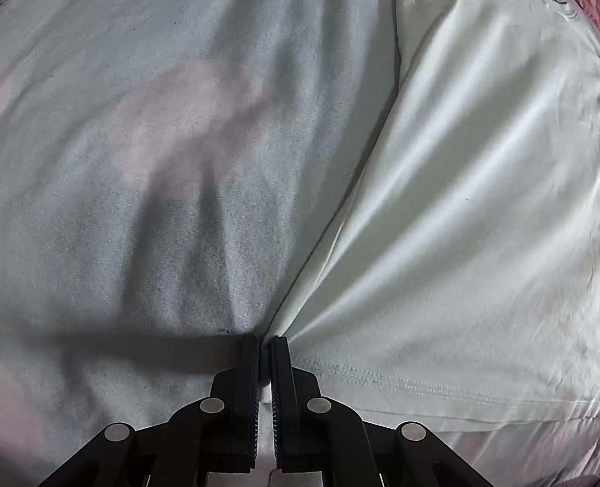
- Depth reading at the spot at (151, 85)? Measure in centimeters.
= 11.3
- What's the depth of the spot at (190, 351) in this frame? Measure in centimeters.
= 10.8
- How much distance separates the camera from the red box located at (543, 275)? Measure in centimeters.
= Not in the image
